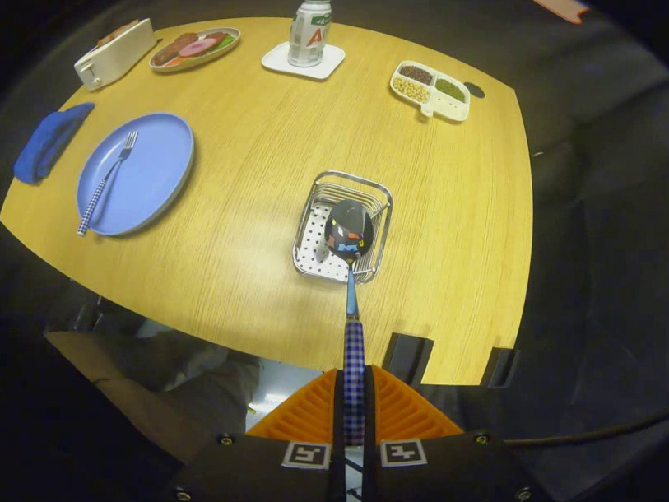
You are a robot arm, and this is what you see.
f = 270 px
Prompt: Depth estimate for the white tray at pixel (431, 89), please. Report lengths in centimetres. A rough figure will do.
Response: About 38 cm from the camera.

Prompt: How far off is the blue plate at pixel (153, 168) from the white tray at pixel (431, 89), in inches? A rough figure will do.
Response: I'd say 19 in.

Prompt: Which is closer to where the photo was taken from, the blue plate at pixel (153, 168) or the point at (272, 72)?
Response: That's the blue plate at pixel (153, 168).

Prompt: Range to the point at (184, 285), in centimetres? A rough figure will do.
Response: Somewhere near 28 cm.

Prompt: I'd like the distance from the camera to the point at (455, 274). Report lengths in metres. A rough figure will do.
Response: The point at (455, 274) sits about 0.34 m away.

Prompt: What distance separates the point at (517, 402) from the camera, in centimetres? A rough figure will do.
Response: About 34 cm.

